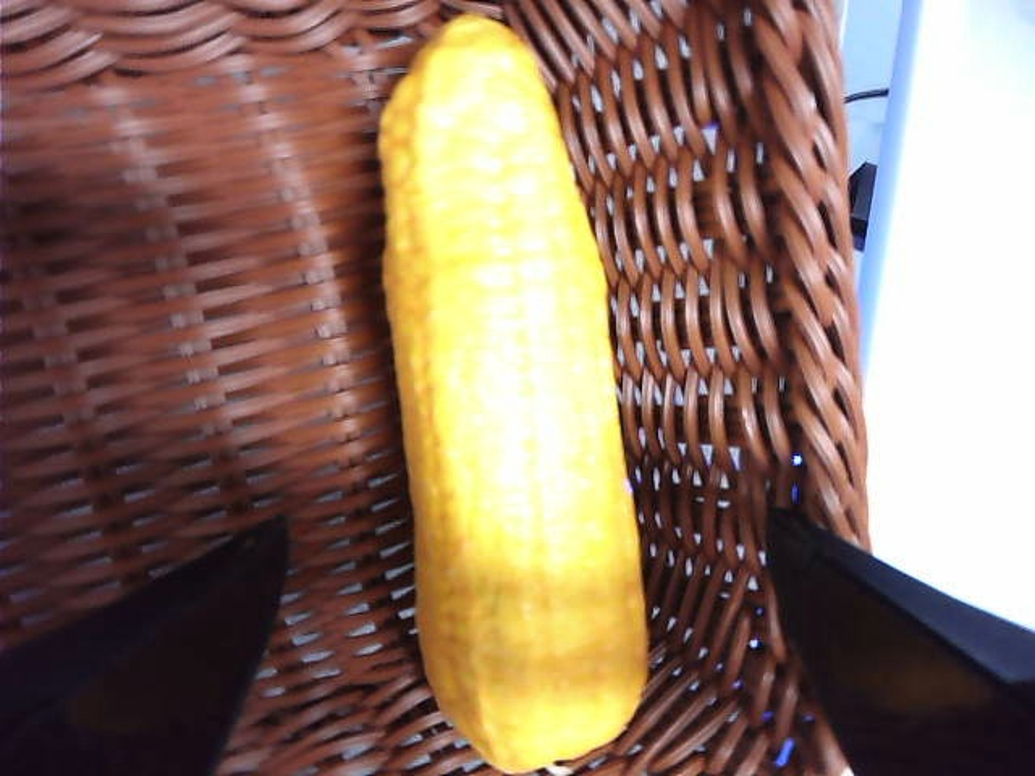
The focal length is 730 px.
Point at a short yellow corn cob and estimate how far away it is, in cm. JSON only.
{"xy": [529, 586], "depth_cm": 13.0}
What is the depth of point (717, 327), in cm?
14.4
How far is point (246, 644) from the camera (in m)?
0.11
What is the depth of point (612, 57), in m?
0.15
